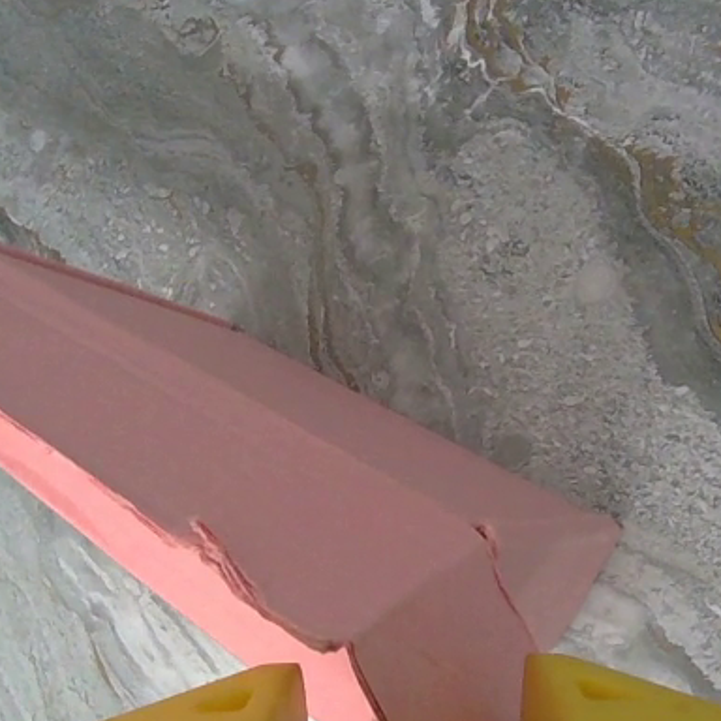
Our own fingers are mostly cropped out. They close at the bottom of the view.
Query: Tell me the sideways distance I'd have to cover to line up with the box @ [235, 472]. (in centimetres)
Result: 2.6 cm to the left
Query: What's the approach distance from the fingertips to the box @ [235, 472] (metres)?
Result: roughly 0.025 m
